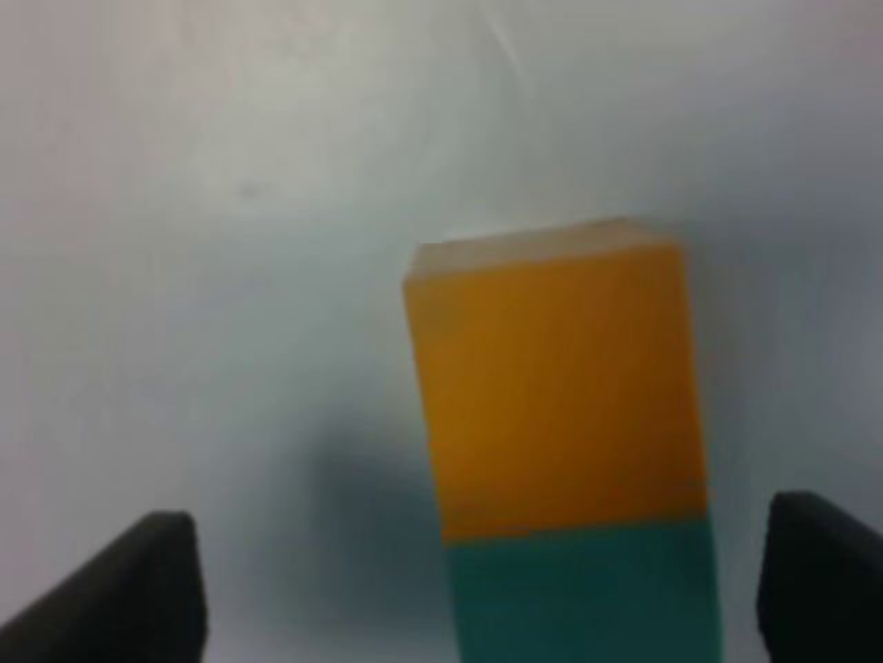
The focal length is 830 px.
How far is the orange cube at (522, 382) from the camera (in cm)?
11.0
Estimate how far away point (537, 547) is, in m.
0.113
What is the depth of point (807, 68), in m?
0.147
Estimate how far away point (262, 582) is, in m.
0.167
